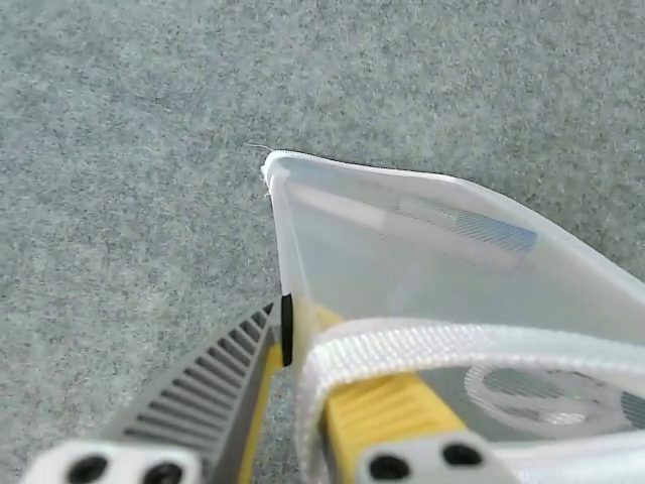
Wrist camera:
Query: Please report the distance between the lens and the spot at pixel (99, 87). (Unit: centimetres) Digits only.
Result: 28.9
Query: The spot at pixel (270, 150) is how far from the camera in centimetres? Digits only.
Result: 30.3
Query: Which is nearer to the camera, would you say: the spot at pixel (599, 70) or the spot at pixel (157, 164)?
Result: spot at pixel (157, 164)
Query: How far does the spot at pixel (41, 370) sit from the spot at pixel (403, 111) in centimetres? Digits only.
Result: 28.4
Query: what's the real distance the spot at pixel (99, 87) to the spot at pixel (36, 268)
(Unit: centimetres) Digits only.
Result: 11.9
